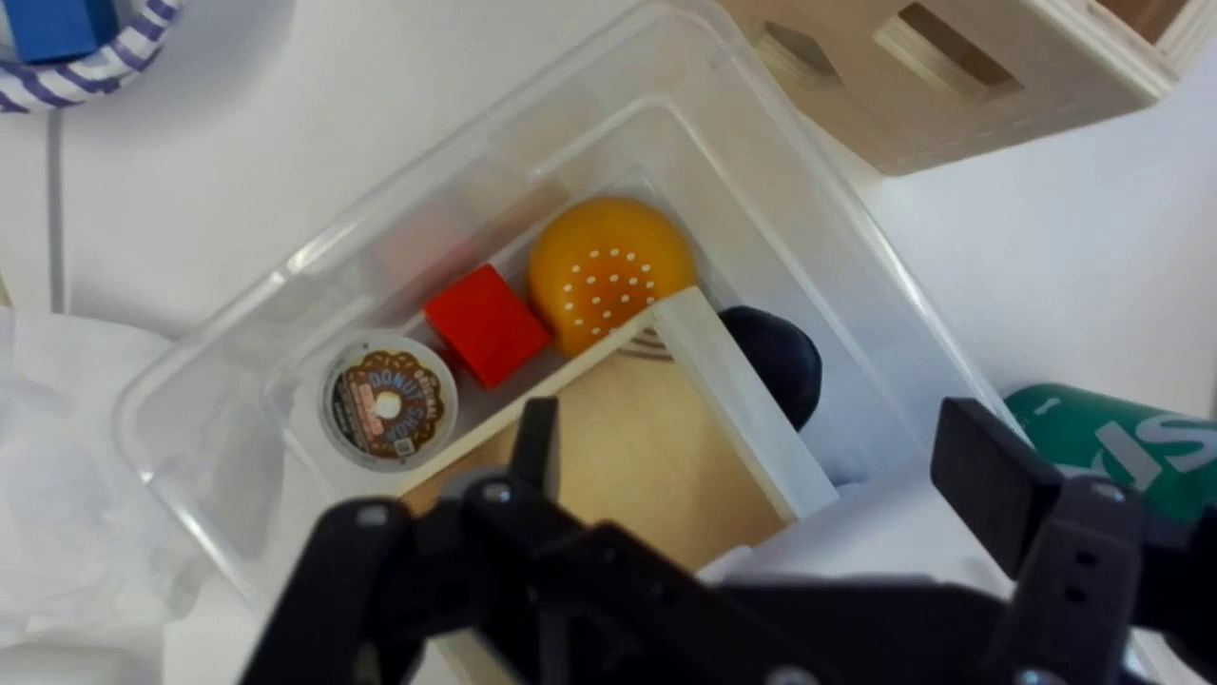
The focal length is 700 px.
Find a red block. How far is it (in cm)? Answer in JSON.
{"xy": [487, 325], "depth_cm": 25.6}
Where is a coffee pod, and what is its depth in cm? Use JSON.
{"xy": [389, 402], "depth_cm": 24.1}
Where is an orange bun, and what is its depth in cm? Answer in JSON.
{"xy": [612, 271], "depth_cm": 26.9}
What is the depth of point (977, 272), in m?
0.307
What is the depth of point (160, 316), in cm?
29.1
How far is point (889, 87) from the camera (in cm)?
23.0
